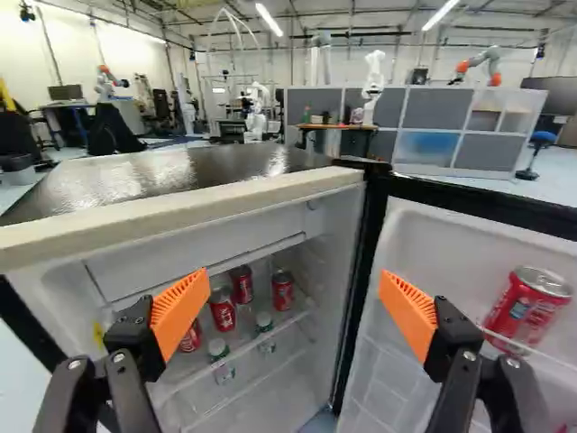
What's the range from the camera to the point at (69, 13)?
4.298 metres
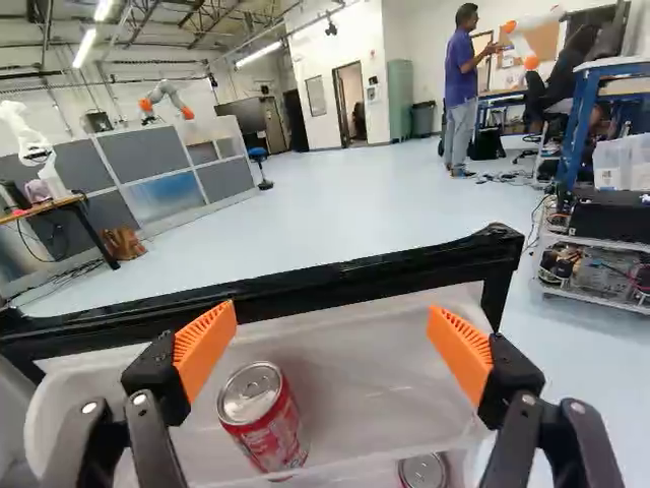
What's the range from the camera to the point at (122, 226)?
2.821 metres
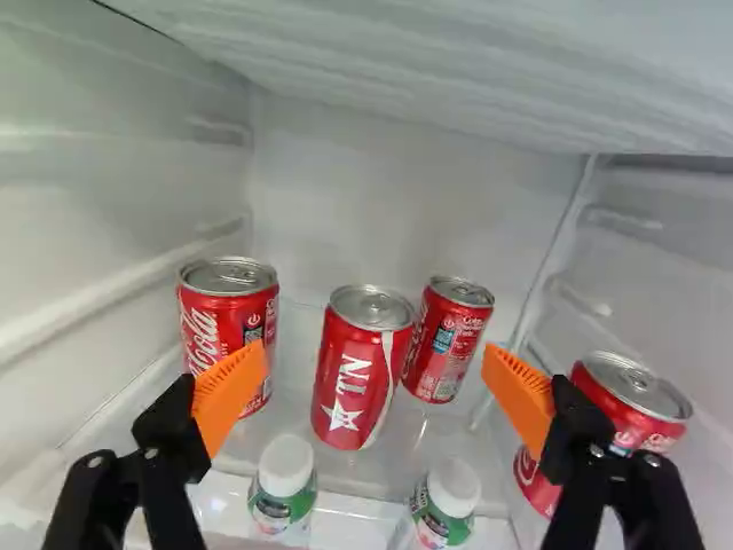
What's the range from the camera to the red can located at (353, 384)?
0.163 metres
